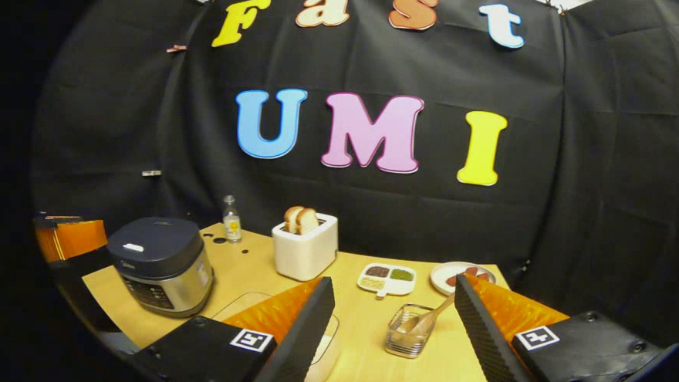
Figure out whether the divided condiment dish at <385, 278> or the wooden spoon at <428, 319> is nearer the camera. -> The wooden spoon, it seems.
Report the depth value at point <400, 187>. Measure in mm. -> Approximately 857 millimetres.
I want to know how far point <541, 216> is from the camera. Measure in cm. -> Approximately 75 centimetres.
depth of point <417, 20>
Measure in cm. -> Its depth is about 70 centimetres.
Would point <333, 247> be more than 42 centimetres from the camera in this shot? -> yes
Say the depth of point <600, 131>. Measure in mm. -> I'd say 464 millimetres.
